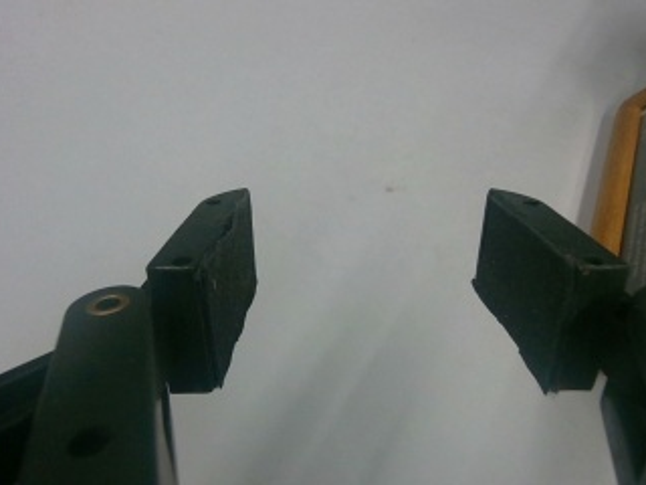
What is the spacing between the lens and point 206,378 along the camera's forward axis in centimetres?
8.2

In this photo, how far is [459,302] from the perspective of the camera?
0.187 metres

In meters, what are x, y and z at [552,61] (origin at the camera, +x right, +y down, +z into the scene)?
(0.156, -0.123, 0.290)

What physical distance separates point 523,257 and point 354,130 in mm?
164

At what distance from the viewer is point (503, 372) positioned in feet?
0.564

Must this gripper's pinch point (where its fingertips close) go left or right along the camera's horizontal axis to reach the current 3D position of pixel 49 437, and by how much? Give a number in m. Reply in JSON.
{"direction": "left", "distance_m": 0.046}

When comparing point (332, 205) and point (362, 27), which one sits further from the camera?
point (362, 27)

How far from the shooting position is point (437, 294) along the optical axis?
7.43 inches

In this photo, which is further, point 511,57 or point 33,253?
point 511,57

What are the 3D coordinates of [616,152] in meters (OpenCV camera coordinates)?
(0.155, -0.047, 0.224)

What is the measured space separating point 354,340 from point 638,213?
0.465 ft

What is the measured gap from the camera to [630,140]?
0.222m

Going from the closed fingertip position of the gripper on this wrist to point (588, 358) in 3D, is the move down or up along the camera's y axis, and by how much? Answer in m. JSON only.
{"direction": "down", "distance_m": 0.020}

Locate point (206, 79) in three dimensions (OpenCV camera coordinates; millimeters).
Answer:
(-66, -93, 252)

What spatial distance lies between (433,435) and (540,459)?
4.0 cm

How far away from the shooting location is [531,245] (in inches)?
3.44

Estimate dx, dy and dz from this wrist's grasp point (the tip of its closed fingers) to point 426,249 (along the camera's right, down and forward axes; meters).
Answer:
(0.034, 0.001, 0.090)

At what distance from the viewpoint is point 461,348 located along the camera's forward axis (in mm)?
176

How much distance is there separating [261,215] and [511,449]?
0.140 metres

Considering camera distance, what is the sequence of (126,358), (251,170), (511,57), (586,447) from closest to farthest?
(126,358) < (586,447) < (251,170) < (511,57)

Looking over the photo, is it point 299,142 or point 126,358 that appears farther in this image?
point 299,142

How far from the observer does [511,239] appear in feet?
0.313

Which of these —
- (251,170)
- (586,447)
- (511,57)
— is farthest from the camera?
(511,57)

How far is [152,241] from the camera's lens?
0.193 metres

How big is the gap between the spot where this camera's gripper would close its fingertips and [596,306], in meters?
0.050

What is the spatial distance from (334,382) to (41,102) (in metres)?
0.209

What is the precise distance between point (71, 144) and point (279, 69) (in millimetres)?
119
